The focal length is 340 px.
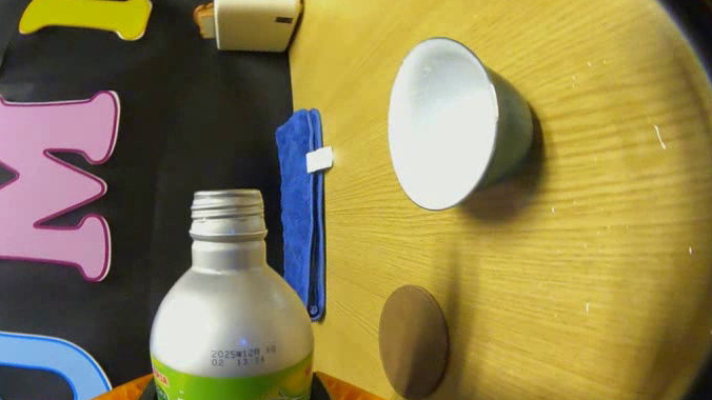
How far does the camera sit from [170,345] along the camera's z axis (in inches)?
3.18

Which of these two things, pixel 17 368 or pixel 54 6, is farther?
pixel 54 6

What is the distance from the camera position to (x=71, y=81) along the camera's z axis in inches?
14.68

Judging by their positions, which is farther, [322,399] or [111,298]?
[111,298]

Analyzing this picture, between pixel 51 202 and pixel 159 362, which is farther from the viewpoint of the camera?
pixel 51 202

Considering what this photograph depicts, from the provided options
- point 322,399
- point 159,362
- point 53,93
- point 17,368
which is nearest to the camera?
point 159,362

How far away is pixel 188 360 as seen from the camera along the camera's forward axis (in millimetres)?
78

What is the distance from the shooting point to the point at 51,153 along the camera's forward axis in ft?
1.10

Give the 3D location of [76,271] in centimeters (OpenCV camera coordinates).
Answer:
(-37.2, 11.0, 33.1)

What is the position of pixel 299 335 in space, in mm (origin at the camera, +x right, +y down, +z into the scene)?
(-15, 49, 98)

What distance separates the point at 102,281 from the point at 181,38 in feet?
1.67

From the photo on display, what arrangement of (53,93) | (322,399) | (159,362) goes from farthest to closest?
(53,93), (322,399), (159,362)

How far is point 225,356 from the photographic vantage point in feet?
0.26

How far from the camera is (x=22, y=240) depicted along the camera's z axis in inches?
11.44

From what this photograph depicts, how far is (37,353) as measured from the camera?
26.5 centimetres

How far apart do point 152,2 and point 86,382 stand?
800 mm

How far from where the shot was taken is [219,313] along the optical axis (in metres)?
0.09

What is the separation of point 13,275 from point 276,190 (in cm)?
44.5

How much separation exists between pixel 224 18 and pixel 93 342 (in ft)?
2.00

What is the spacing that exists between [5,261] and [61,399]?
0.26m

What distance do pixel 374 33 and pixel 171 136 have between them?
1.186ft

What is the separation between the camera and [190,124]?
18.67 inches

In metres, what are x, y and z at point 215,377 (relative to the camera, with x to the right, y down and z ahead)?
(-0.036, 0.058, 0.078)
